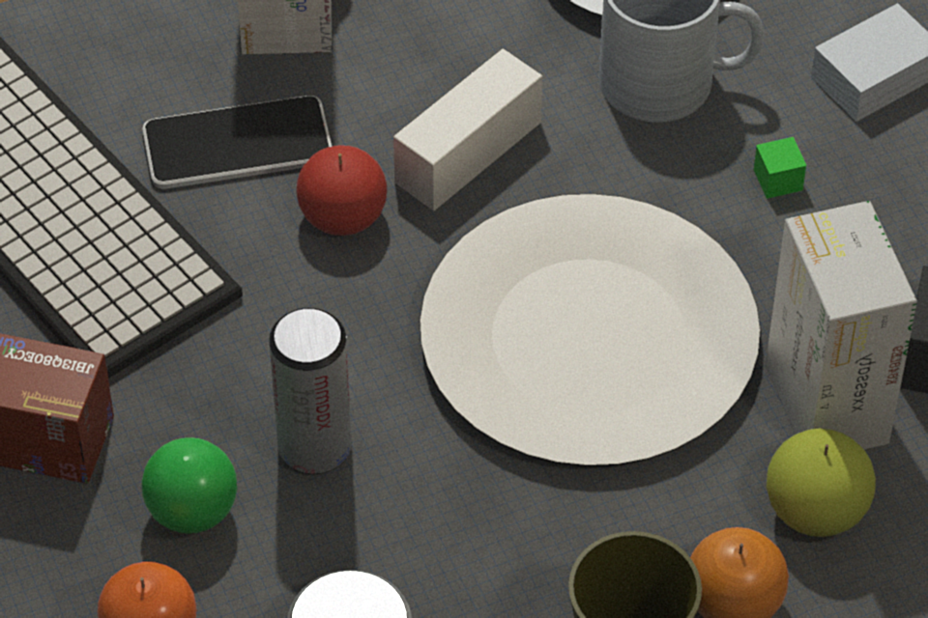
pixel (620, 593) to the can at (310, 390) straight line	0.25 metres
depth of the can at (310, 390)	2.08 metres
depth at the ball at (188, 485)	2.09 metres
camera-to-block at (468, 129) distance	2.29 metres
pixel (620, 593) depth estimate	2.06 metres
